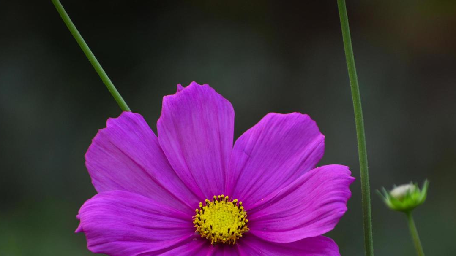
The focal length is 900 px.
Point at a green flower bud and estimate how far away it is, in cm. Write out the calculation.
Position in the image: (405, 196)
Endpoints: (384, 200), (427, 193)
Size in pixels = √((427 - 384)² + (200 - 193)²) = 44 px
True size ≈ 1.1 cm
Distance from the camera = focal length × true size / size in pixels = 900 × 1.1 / 44 = 22.5 cm
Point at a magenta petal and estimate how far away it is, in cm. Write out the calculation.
Position in the image: (197, 136)
Endpoints: (191, 83), (206, 197)
Size in pixels = √((206 - 191)² + (197 - 83)²) = 115 px
True size ≈ 3.5 cm
Distance from the camera = focal length × true size / size in pixels = 900 × 3.5 / 115 = 27.4 cm
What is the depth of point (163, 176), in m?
0.275
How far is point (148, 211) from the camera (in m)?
0.269
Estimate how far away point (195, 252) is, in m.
0.274
